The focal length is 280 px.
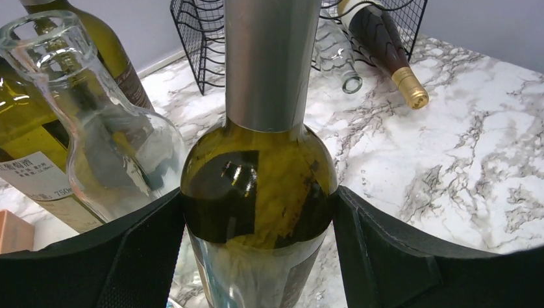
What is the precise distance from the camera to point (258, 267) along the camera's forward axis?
11.3 centimetres

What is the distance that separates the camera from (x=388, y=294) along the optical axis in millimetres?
76

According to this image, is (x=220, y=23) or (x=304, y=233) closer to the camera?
(x=304, y=233)

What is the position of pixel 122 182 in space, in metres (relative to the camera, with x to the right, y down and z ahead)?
(-0.082, 0.016, 0.153)

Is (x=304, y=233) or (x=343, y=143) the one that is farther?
(x=343, y=143)

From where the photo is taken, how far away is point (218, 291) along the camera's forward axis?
0.134 metres

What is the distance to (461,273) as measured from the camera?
0.048 m

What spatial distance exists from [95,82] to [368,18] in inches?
18.66

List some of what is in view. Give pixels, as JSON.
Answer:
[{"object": "clear glass bottle", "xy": [93, 141]}]

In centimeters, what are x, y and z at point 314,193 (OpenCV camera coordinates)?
(1.6, 1.5, 10.8)

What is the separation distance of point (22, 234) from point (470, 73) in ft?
2.259

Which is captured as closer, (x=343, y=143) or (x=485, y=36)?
(x=343, y=143)

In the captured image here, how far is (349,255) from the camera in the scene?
11.2cm

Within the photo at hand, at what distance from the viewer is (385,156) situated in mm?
376

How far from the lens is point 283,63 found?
3.18 inches

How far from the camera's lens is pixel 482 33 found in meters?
0.532

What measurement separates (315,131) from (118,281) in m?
0.362
